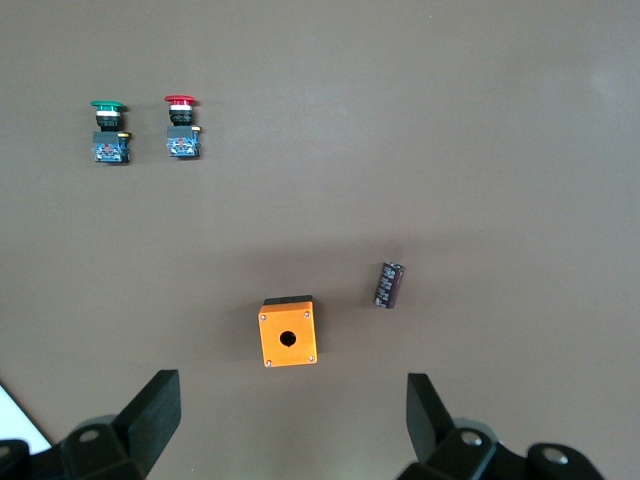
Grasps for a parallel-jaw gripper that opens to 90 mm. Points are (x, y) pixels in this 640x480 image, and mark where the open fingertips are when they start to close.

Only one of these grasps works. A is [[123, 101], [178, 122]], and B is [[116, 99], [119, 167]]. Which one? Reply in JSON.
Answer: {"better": "B", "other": "finger_hits_object"}

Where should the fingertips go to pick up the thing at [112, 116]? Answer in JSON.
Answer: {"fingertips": [[89, 121], [143, 147]]}

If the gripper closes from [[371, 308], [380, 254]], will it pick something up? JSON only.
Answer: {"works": false, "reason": "slips"}

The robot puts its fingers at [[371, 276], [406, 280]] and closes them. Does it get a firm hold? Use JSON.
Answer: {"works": true}

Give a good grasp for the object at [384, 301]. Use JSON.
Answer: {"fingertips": [[372, 279], [403, 286]]}

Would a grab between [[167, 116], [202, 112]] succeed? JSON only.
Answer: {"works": true}

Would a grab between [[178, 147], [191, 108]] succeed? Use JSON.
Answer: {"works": false, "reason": "too_narrow"}

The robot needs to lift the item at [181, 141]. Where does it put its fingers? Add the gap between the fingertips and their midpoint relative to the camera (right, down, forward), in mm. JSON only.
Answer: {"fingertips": [[166, 128], [208, 128]], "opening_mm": 57, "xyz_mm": [-183, -154, 522]}

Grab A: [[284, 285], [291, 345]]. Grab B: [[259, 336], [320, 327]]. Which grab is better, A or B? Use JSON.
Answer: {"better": "B", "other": "finger_hits_object"}

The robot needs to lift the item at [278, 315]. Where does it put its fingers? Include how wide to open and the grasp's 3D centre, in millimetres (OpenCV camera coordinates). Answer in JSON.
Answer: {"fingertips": [[257, 332], [321, 326]], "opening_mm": 90, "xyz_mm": [-47, 124, 548]}

